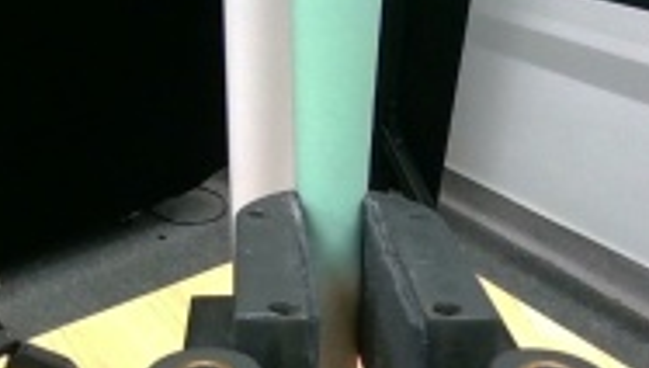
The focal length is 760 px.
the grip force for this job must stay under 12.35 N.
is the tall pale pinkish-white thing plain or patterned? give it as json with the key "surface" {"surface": "plain"}
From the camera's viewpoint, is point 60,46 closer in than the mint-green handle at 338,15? No
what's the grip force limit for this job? 12.35 N
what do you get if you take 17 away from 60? taking 17 away from 60 leaves 43.
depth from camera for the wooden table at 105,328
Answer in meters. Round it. The wooden table at 105,328 is at a depth of 0.6 m.
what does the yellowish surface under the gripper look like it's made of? light wood
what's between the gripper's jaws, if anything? a tall mint-green upright thing
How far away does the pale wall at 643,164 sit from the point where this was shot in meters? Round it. The camera's distance to the pale wall at 643,164 comes out to 1.6 m.
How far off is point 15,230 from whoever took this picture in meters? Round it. From the lens, point 15,230 is about 1.6 m away.
